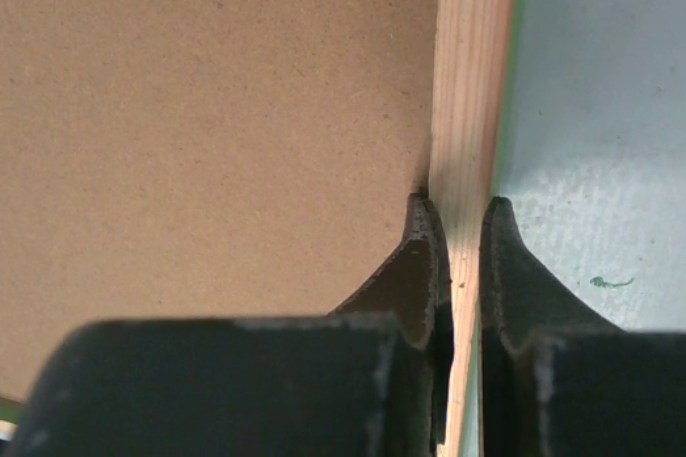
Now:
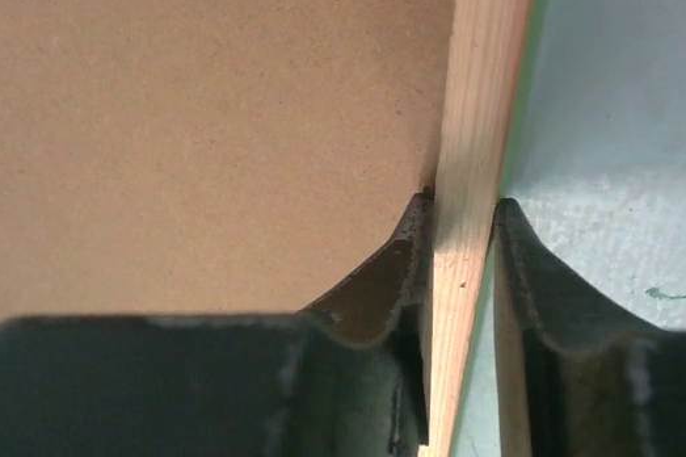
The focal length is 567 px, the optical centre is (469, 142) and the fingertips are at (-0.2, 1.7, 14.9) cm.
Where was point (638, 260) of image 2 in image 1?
[580, 251]
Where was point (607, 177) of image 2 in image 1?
[545, 173]
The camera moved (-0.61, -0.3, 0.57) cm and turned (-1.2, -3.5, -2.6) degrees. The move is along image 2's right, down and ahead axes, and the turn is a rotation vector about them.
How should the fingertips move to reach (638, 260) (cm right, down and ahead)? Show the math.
In image 1: (580, 251)
Lens distortion: small
Corrected for the turn = (580, 251) rotated by (1.2, 3.5, 2.6) degrees = (611, 246)
Disparity in x = 611 - 638 = -27 px
Pixels from centre = 611 - 469 = 142 px
Depth = (focal length * move right - pixels from centre * move ahead) / disparity = (567 * (-0.61) - 142 * 0.57) / (-27) = (-345.87 - 80.94) / (-27) = -426.81 / (-27) = 15.8 cm
Right of the camera = (x - centre x) * depth / focal length = (638 - 469) * 15.8 / 567 = 4.7 cm
Down from the camera = (y - centre y) * depth / focal length = (260 - 142) * 15.8 / 567 = 3.3 cm
From the fingertips = (right, down, depth) - fingertips = (4.7, 3.3, 15.8) - (-0.2, 1.7, 14.9) = (4.9, 1.6, 0.9) cm
Would closing now pinch that exact spot? maybe
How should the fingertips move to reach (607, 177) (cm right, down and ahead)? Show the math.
In image 1: (545, 173)
Lens distortion: small
Corrected for the turn = (545, 173) rotated by (1.2, 3.5, 2.6) degrees = (579, 166)
Disparity in x = 579 - 607 = -28 px
Pixels from centre = 579 - 469 = 110 px
Depth = (focal length * move right - pixels from centre * move ahead) / disparity = (567 * (-0.61) - 110 * 0.57) / (-28) = (-345.87 - 62.7) / (-28) = -408.57 / (-28) = 14.6 cm
Right of the camera = (x - centre x) * depth / focal length = (607 - 469) * 14.6 / 567 = 3.6 cm
Down from the camera = (y - centre y) * depth / focal length = (177 - 142) * 14.6 / 567 = 0.9 cm
From the fingertips = (right, down, depth) - fingertips = (3.6, 0.9, 14.6) - (-0.2, 1.7, 14.9) = (3.8, -0.8, -0.3) cm
Would closing now pinch that exact spot? maybe
